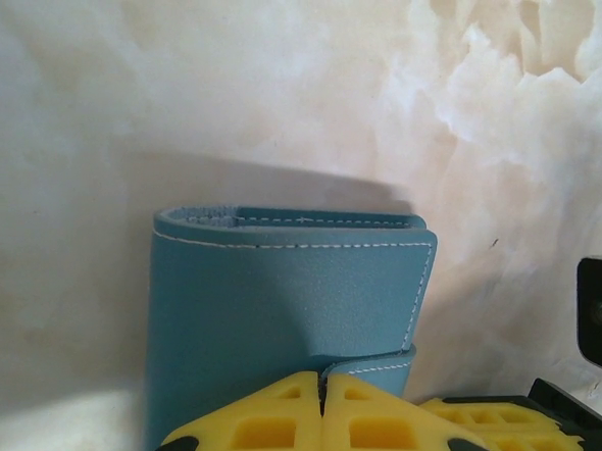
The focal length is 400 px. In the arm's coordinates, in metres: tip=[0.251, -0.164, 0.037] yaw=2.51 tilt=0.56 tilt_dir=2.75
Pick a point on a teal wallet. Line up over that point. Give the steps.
Teal wallet: pixel (266, 295)
Spot straight below the gripper: (311, 382)
Offset right in the picture ~ -0.010 m
Offset up in the picture ~ 0.025 m
Picture right, in the arm's axes = (cos(yaw), sin(yaw)) = (cos(2.51), sin(2.51)) = (-0.807, 0.590)
Picture up, in the arm's axes = (-sin(yaw), cos(yaw)) = (-0.590, -0.807)
Move = offset right * picture right + offset up * picture up = -0.010 * (-0.807, 0.590) + 0.025 * (-0.590, -0.807) = (-0.007, -0.026) m
Target = tip + move = (0.251, -0.164) + (-0.007, -0.026) = (0.244, -0.190) m
Length of the move = sqrt((-0.007)**2 + (-0.026)**2) = 0.027 m
Lined up before the move (within 0.02 m)? 0.027 >= 0.02, so no
